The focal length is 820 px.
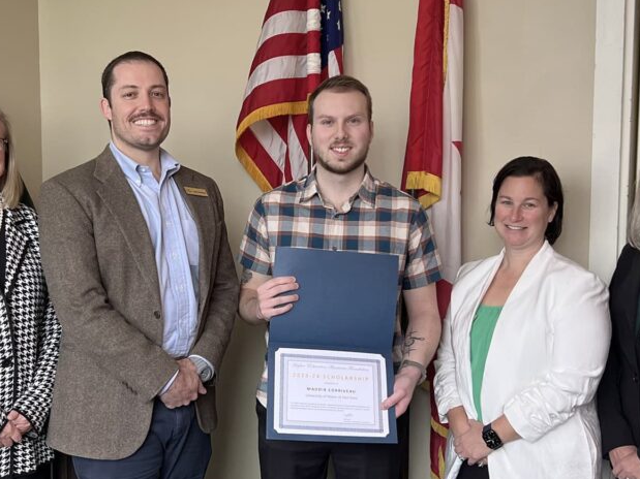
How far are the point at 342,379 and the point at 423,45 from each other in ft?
3.90

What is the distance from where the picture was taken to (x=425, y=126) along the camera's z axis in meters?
2.72

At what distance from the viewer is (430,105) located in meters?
2.70

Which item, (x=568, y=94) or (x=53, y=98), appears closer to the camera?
(x=568, y=94)

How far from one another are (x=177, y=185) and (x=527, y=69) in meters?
1.21

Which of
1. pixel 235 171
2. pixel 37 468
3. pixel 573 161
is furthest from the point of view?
pixel 235 171

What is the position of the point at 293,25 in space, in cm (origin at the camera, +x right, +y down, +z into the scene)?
(-10, -75, 288)

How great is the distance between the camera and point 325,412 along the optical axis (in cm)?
211

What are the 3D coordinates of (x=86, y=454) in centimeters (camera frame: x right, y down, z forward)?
(-61, 56, 206)

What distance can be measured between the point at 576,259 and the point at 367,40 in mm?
1049

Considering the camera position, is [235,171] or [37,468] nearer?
[37,468]

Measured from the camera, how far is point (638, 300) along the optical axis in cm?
223

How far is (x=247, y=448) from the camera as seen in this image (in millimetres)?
3215

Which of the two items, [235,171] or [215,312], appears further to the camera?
[235,171]

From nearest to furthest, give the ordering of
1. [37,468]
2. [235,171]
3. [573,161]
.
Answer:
[37,468] → [573,161] → [235,171]

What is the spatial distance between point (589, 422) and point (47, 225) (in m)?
1.51

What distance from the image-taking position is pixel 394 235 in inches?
92.2

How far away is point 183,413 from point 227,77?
1.54 meters

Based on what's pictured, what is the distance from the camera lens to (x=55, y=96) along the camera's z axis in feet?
11.9

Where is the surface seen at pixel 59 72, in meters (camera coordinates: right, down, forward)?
(-1.18, -0.76, 3.61)

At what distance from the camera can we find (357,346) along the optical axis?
7.32ft

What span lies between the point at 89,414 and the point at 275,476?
22.8 inches

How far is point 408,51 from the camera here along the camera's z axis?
2.90 meters
